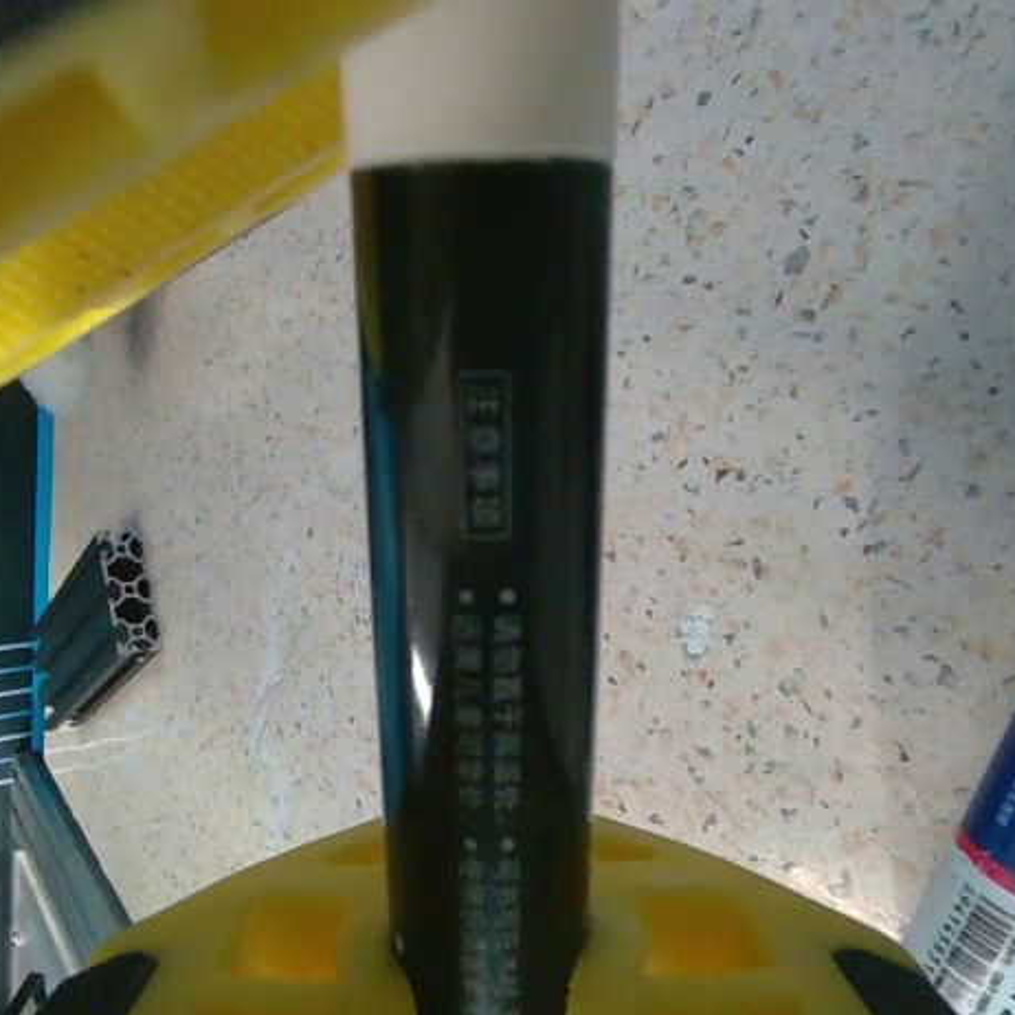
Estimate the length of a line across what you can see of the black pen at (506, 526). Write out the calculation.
Real size: about 1.5 cm
Endpoints: (371, 522), (601, 529)
Apparent size = sqrt((601 - 371)^2 + (529 - 522)^2) = 230 px
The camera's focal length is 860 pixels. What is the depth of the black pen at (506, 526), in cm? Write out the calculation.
Depth = focal length * real size / apparent size = 860 * 1.5 / 230 = 5.6 cm
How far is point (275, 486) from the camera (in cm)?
30.1
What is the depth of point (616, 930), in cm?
6.7
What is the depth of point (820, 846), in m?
0.151
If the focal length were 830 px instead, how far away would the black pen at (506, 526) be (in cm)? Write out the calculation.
Depth = focal length * real size / apparent size = 830 * 1.5 / 230 = 5.4 cm
